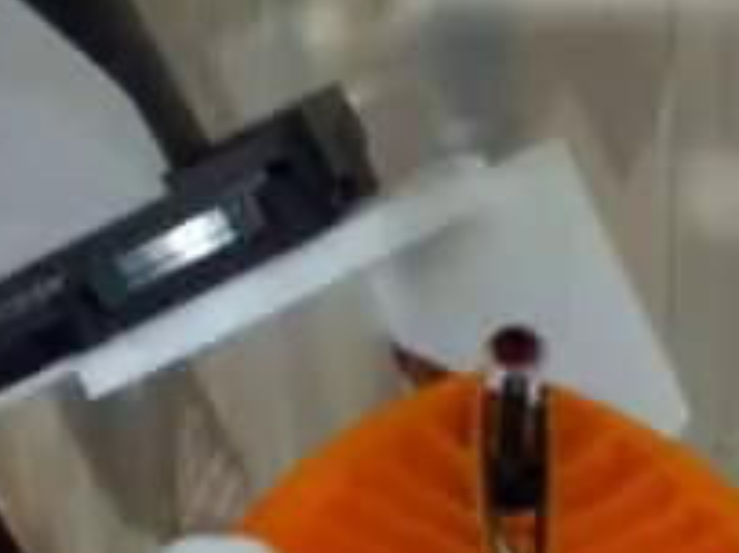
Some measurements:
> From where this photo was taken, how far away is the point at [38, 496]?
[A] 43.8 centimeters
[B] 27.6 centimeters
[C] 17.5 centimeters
A
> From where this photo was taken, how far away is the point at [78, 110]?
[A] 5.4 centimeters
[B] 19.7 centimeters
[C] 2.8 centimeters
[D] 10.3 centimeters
B
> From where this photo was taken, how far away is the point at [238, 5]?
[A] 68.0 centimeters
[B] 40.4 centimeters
B
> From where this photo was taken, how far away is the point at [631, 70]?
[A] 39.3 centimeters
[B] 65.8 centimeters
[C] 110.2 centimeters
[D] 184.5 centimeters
A
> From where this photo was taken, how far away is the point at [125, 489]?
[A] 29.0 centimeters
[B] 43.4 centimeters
B
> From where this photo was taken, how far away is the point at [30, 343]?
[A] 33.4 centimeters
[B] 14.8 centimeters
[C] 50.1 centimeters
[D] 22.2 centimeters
D
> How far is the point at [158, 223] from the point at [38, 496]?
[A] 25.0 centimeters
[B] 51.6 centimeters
A
